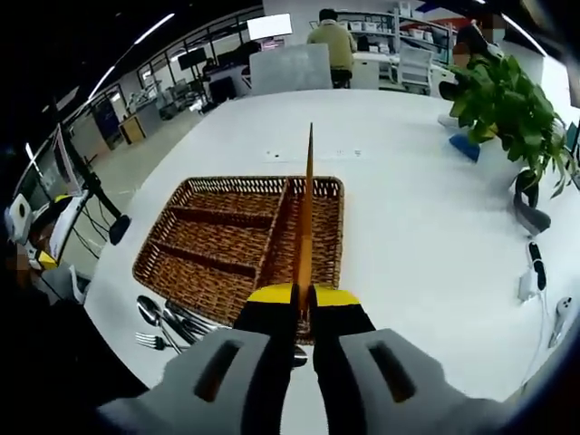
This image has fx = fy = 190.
Q1. From this vantage point, how far off is the point at (391, 301)? [m]
A1. About 0.220 m

Q2. depth from camera for the point at (169, 153)
[m]
A2. About 0.613 m

Q3. depth from camera for the point at (158, 156)
[m]
A3. About 2.536 m

Q4. Along the viewing direction, how far away is the point at (436, 300)? [m]
A4. About 0.201 m

